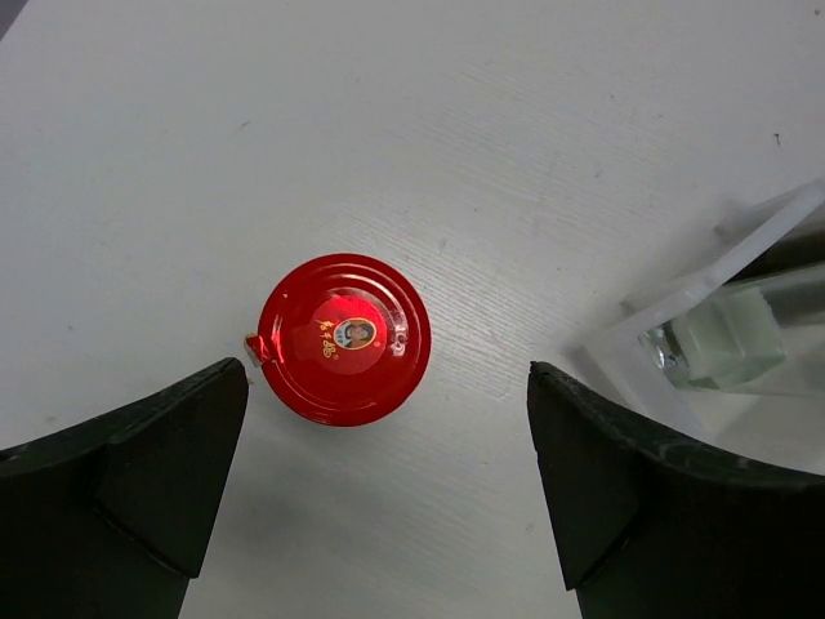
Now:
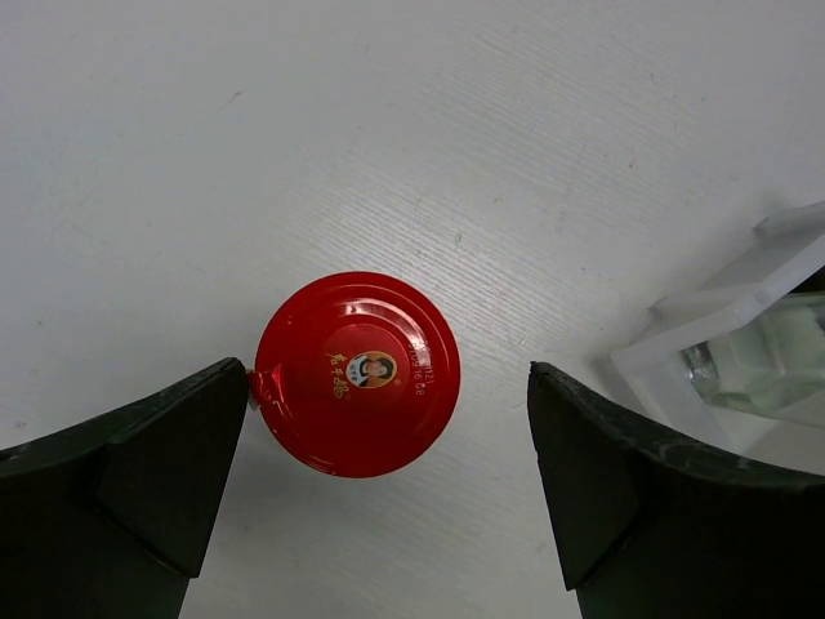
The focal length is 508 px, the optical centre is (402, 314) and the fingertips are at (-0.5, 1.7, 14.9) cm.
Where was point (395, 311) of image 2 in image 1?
[375, 285]
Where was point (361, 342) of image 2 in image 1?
[345, 311]
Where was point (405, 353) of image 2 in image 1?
[383, 320]
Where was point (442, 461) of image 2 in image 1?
[433, 446]
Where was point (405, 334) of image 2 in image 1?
[383, 304]
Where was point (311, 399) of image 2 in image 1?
[304, 359]
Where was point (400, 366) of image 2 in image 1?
[379, 331]
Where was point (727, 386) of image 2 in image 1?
[696, 373]
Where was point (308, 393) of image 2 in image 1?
[302, 354]
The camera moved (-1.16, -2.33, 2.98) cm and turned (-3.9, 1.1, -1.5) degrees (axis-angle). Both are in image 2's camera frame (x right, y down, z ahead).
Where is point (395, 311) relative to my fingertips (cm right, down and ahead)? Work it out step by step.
Match in image 1: (375, 285)
Lens distortion: small
With the camera's turn undone = (375, 285) rotated by (3.9, -1.1, 1.5) degrees = (366, 249)
Disparity in y = 249 - 311 = -62 px
Pixels from centre = 249 - 314 = -65 px
Depth = (focal length * move down - pixels from centre * move ahead) / disparity = (508 * (-2.33) - (-65) * 2.98) / (-62) = (-1183.64 - (-193.7)) / (-62) = -989.94 / (-62) = 16.0 cm
Right of the camera = (x - centre x) * depth / focal length = (395 - 402) * 16.0 / 508 = -0.2 cm
Down from the camera = (y - centre y) * depth / focal length = (311 - 314) * 16.0 / 508 = -0.1 cm
Offset = (right, down, depth) - fingertips = (-0.2, -0.1, 16.0) - (-0.5, 1.7, 14.9) = (0.3, -1.8, 1.1) cm
Between the fingers? no
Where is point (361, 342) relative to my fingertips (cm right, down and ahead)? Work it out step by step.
Match in image 1: (345, 311)
Lens distortion: small
With the camera's turn undone = (345, 311) rotated by (3.9, -1.1, 1.5) degrees = (335, 275)
Disparity in y = 275 - 342 = -67 px
Pixels from centre = 275 - 314 = -39 px
Depth = (focal length * move down - pixels from centre * move ahead) / disparity = (508 * (-2.33) - (-39) * 2.98) / (-67) = (-1183.64 - (-116.22)) / (-67) = -1067.42 / (-67) = 15.9 cm
Right of the camera = (x - centre x) * depth / focal length = (361 - 402) * 15.9 / 508 = -1.3 cm
Down from the camera = (y - centre y) * depth / focal length = (342 - 314) * 15.9 / 508 = 0.9 cm
Offset = (right, down, depth) - fingertips = (-1.3, 0.9, 15.9) - (-0.5, 1.7, 14.9) = (-0.8, -0.8, 1.0) cm
Between the fingers? maybe
